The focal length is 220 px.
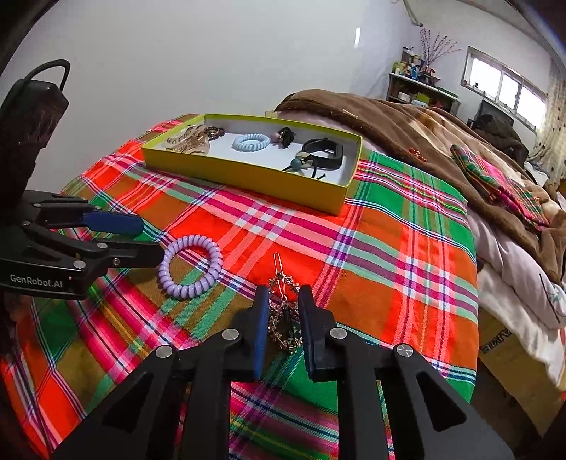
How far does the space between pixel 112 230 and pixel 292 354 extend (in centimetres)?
17.3

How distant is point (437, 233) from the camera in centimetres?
18.9

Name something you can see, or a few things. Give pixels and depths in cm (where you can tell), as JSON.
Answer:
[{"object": "white wall", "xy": [177, 64], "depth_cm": 64.0}, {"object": "purple spiral hair tie", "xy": [191, 267]}, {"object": "yellow box", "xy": [248, 177], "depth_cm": 20.7}, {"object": "light blue spiral tie", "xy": [251, 142]}, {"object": "gold ornate hair clip", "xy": [283, 311], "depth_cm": 12.6}]

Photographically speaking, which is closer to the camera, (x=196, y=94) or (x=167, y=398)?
(x=167, y=398)

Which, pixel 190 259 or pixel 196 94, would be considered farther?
pixel 196 94

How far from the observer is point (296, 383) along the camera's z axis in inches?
4.06

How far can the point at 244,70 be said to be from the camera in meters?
0.858

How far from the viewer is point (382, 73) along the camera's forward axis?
4.723 ft

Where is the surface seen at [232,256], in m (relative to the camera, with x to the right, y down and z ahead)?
(-0.037, 0.014, 0.163)

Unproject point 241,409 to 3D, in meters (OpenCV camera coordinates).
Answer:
(-0.022, 0.094, 0.090)

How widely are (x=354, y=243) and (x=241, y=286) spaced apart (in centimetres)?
9.7

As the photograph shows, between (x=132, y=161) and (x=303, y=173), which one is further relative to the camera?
(x=132, y=161)

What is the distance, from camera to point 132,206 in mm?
199

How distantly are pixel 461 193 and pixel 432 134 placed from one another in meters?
0.359

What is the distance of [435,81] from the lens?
1.337m

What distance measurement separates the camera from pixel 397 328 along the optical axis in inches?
4.84

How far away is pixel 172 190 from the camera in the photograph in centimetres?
21.8

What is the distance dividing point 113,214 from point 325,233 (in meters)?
0.185
